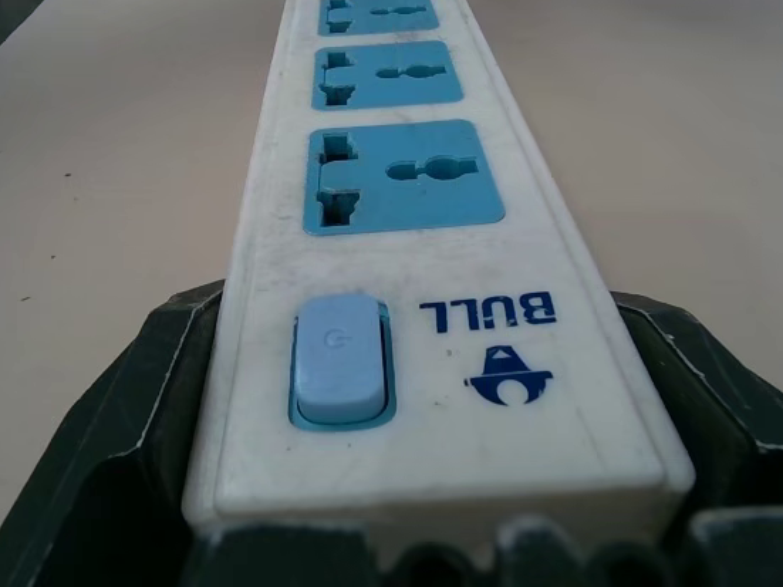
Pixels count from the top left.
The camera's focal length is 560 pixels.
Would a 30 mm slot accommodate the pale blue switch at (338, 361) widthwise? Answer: yes
